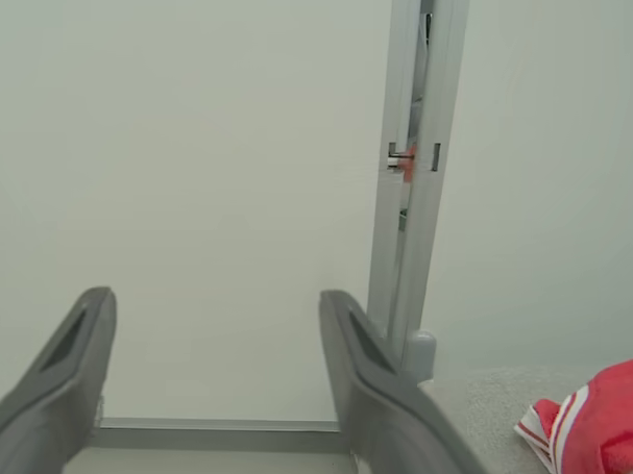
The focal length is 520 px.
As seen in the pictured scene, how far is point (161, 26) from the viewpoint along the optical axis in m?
0.579

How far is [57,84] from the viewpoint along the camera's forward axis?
22.82 inches

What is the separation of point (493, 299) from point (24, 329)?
2.159 feet

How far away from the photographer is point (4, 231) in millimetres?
625

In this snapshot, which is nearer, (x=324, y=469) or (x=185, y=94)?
(x=185, y=94)

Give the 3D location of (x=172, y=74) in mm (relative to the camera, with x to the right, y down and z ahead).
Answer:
(-170, -194, 597)

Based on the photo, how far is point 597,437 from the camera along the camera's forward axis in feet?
0.962

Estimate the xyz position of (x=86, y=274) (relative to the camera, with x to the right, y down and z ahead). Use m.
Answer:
(-0.315, 0.052, 0.659)

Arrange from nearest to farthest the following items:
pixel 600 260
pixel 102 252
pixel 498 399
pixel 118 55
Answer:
1. pixel 498 399
2. pixel 118 55
3. pixel 102 252
4. pixel 600 260

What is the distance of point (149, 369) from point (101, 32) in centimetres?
46.3

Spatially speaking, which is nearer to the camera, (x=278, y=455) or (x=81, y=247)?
(x=81, y=247)

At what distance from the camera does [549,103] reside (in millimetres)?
669

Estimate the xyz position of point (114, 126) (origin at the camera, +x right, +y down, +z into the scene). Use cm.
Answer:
(-24.8, -13.8, 60.6)

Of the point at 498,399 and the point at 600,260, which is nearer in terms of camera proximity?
the point at 498,399

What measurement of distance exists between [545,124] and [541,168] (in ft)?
0.172

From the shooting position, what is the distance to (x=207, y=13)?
58.3 centimetres

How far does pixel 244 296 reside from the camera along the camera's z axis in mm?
701

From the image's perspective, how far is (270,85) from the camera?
61.9 centimetres

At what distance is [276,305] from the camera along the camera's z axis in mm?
711

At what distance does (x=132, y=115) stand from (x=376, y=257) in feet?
1.195

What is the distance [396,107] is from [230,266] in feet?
0.930

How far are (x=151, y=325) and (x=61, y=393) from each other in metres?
0.659

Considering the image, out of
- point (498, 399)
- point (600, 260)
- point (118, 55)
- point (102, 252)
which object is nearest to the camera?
point (498, 399)
